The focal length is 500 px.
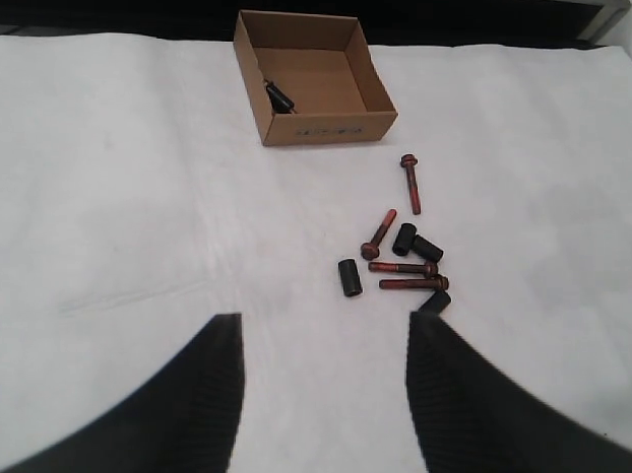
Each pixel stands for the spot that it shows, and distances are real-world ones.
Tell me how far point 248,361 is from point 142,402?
1.183 ft

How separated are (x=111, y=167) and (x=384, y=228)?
273mm

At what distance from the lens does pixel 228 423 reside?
104 millimetres

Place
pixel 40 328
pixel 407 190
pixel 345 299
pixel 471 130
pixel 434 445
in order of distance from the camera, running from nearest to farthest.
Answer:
pixel 434 445 → pixel 40 328 → pixel 345 299 → pixel 407 190 → pixel 471 130

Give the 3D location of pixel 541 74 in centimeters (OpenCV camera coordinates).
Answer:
(33.6, -24.2, 74.4)

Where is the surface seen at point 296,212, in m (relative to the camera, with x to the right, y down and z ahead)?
(-0.020, -0.024, 0.509)

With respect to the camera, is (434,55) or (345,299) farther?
(434,55)

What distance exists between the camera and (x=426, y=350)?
0.333ft

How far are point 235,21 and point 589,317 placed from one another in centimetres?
54.4

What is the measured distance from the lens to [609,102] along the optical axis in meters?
0.764

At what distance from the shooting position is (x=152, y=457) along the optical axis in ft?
0.213

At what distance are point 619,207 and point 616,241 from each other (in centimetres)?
5.8

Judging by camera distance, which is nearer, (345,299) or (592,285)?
(345,299)

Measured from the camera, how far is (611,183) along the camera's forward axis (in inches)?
26.81

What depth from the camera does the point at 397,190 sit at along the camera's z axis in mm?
563

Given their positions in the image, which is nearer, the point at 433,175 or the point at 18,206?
the point at 18,206

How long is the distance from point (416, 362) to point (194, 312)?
0.350 metres

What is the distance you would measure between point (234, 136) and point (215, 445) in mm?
460

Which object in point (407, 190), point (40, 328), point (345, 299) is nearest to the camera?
point (40, 328)

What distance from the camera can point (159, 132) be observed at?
0.501 m

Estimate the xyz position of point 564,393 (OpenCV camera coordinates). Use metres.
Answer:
(0.248, 0.157, 0.511)

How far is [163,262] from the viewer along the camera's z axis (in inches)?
17.54

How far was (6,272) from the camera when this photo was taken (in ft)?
1.325
